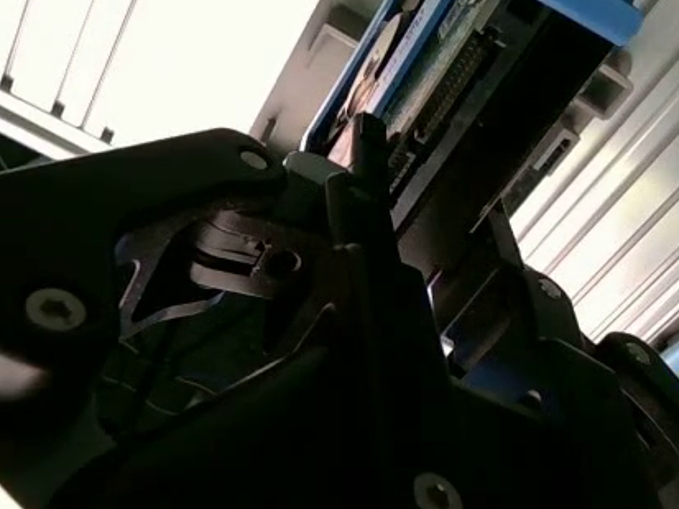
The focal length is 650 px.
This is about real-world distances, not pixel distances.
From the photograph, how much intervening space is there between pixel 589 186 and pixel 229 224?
444 mm

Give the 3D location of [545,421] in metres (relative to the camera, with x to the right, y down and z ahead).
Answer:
(0.029, 0.024, 0.092)

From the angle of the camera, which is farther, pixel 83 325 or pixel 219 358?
pixel 219 358

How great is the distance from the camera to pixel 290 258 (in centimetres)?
11.3

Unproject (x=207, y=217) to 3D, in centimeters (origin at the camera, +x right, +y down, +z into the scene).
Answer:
(-2.1, -0.6, 10.3)

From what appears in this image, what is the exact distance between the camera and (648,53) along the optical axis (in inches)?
17.16

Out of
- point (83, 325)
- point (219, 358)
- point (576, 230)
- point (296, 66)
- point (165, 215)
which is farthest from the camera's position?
point (219, 358)

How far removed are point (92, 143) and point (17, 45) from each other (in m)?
0.086

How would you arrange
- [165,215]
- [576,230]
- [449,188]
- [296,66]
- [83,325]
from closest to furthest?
[83,325]
[165,215]
[449,188]
[296,66]
[576,230]

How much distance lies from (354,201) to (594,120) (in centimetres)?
41.0

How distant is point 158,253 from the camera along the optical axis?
0.097 m

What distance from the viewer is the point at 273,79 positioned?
46.7cm

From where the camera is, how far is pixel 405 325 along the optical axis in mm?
88

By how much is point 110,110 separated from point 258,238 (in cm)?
42.7

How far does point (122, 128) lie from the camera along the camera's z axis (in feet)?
1.635

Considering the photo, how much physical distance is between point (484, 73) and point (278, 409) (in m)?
0.085

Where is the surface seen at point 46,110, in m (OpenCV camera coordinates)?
(-0.221, -0.109, 0.493)

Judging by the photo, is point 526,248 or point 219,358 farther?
point 219,358

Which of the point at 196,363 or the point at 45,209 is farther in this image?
the point at 196,363

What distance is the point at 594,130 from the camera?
46.9 cm

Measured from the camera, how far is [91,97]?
19.13 inches

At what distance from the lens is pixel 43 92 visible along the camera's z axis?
1.597 feet

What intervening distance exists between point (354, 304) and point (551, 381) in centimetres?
3.2
